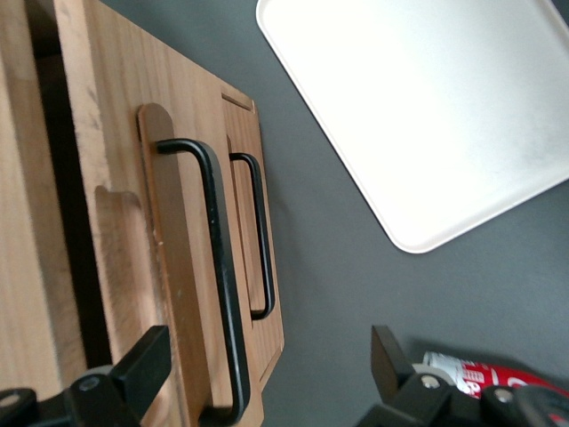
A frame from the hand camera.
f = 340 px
- In the actual world, the point at [350, 63] is how far from the black handle at [219, 267]? Measure in m. Digits only.
= 0.343
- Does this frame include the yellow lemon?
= no
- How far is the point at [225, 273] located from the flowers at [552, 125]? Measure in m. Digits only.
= not in this picture
- Say the depth of the point at [308, 192]. Measure in m. Digits only.
= 0.463
- What's the range from the camera to the point at [378, 272]? Measure in m. Digits only.
= 0.453
